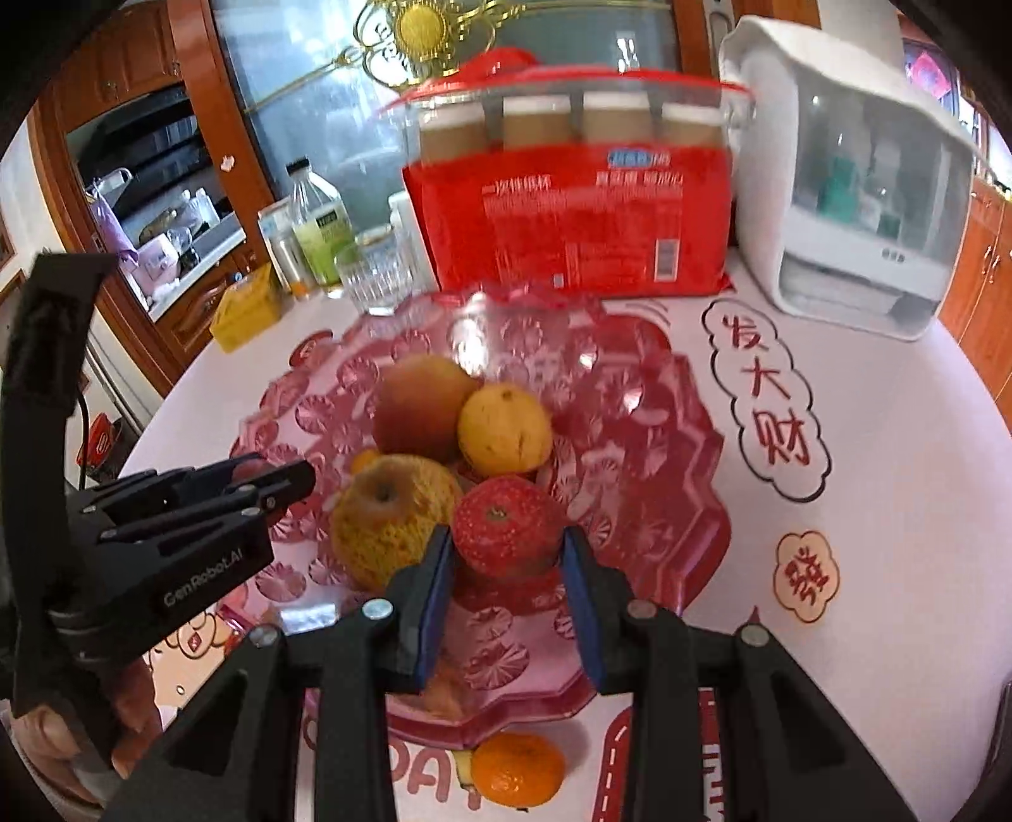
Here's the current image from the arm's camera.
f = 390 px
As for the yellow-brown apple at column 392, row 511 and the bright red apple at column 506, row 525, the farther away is the yellow-brown apple.
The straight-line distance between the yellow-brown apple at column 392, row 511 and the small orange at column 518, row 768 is 5 inches.
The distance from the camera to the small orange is 4 inches.
